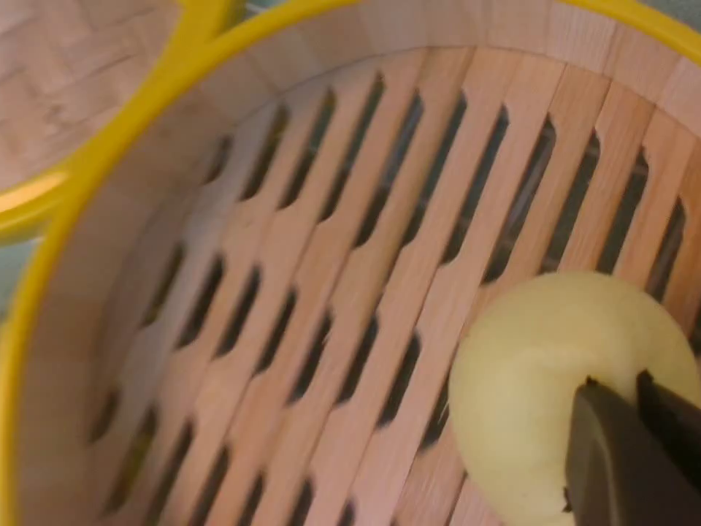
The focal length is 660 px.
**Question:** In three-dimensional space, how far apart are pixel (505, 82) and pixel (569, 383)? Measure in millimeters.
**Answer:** Looks like 126 mm.

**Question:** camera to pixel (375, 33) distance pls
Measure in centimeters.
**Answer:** Estimated at 21.0 cm.

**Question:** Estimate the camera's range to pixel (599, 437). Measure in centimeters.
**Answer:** Pixel (599, 437) sits about 9.0 cm away.

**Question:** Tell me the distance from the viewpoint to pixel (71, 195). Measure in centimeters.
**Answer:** 19.5 cm, roughly.

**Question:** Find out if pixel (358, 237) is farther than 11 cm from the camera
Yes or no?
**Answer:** yes

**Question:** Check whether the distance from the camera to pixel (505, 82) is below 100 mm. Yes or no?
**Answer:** no

